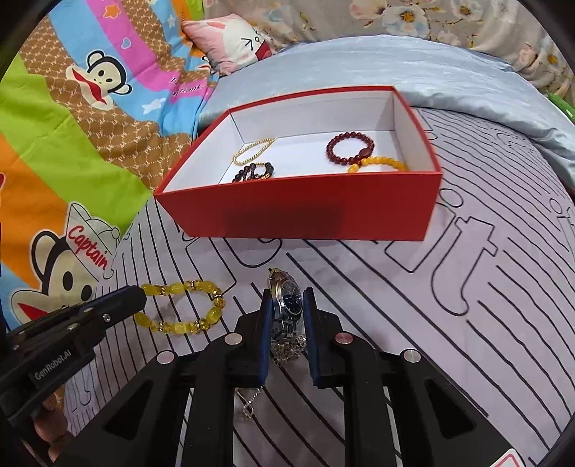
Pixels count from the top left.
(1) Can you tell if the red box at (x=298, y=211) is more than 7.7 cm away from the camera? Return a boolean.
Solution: true
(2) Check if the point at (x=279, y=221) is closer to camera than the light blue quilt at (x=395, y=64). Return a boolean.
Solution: true
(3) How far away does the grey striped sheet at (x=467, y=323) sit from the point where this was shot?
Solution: I'd estimate 10.6 cm.
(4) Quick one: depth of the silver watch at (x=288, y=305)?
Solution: It's about 11.8 cm away.
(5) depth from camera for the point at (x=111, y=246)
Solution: 26.7 cm, roughly.
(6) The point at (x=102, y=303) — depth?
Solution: It's roughly 9.9 cm from the lens.
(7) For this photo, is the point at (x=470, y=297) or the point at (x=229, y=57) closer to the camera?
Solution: That would be the point at (x=470, y=297).
